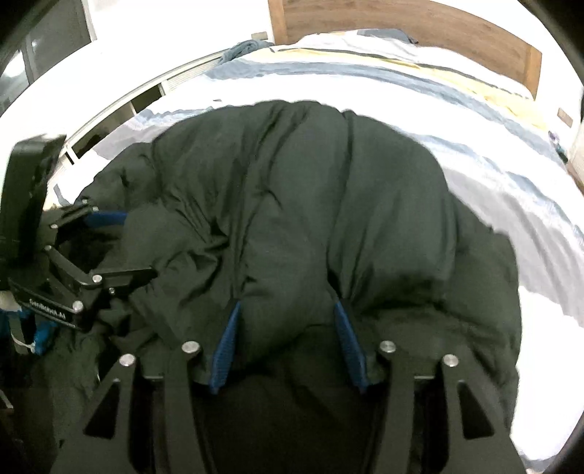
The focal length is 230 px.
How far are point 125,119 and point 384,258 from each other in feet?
5.972

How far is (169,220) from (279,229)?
0.101m

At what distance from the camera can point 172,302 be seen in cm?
12.3

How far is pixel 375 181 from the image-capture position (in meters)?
0.136

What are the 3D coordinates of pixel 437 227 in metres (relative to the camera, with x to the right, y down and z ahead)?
(0.097, -0.012, 0.123)

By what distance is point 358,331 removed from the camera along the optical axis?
84mm

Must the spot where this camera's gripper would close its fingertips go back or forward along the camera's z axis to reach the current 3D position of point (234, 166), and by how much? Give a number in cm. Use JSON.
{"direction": "forward", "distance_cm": 4.0}

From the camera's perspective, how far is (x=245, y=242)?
137mm

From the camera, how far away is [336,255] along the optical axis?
133mm

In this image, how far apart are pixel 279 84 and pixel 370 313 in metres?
0.667

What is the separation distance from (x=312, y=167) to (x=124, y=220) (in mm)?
178

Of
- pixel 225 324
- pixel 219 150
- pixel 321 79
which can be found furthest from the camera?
pixel 321 79

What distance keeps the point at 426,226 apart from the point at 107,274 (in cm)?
21.4

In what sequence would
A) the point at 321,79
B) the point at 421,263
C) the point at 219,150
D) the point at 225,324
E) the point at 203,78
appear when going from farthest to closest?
the point at 203,78 → the point at 321,79 → the point at 219,150 → the point at 421,263 → the point at 225,324

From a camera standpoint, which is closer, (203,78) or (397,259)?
(397,259)

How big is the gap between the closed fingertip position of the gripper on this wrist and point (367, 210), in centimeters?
7.5

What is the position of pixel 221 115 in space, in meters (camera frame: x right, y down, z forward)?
(-0.068, -0.130, 0.188)

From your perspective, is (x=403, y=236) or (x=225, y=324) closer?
(x=225, y=324)

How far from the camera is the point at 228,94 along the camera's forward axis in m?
0.556

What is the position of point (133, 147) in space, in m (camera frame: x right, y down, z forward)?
(-0.207, -0.131, 0.225)

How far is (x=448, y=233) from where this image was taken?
0.124 meters

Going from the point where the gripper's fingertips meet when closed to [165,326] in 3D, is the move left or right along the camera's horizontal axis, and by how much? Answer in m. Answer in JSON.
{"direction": "left", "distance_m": 0.076}

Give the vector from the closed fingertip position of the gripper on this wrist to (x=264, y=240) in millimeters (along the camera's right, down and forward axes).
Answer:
(-16, -39, 4)

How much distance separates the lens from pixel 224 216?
6.58 inches

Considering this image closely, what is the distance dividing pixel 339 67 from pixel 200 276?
2.901ft

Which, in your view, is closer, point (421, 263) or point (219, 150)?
point (421, 263)

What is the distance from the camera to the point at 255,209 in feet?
0.476
